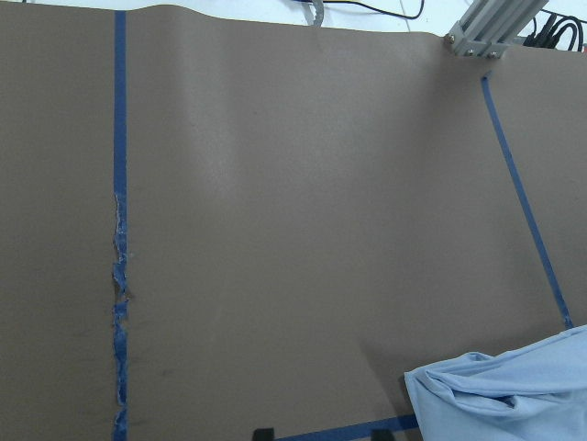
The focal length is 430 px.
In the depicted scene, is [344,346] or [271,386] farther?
[344,346]

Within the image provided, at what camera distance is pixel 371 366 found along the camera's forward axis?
0.344 meters

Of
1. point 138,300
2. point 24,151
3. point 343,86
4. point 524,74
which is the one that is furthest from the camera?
point 524,74

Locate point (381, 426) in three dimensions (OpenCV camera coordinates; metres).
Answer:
(0.067, 0.157, 0.328)

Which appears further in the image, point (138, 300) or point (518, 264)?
point (518, 264)

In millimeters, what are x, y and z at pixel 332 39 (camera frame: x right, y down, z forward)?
(42, -200, 466)

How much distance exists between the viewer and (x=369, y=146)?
16.73 inches

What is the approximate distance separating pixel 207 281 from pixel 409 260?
0.181 metres

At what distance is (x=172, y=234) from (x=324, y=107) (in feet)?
0.650

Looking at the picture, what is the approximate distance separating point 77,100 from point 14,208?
0.352 feet

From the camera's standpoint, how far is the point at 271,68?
43.1 cm

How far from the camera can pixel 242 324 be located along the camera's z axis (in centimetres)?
33.1

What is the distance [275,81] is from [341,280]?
0.209 metres

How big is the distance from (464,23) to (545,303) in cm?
31.4

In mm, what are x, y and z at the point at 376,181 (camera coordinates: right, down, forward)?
(80, -40, 412)

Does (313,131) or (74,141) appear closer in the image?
(74,141)

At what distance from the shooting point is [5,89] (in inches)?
13.97

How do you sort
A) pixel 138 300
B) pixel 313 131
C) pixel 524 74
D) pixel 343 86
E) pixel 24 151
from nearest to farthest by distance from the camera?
1. pixel 138 300
2. pixel 24 151
3. pixel 313 131
4. pixel 343 86
5. pixel 524 74

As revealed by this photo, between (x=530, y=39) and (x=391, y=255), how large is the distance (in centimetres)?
49.2

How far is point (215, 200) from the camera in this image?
1.194 ft

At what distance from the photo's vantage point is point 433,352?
0.362 m

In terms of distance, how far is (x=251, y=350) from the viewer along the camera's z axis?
32.6 cm

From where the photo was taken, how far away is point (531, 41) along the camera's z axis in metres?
0.645
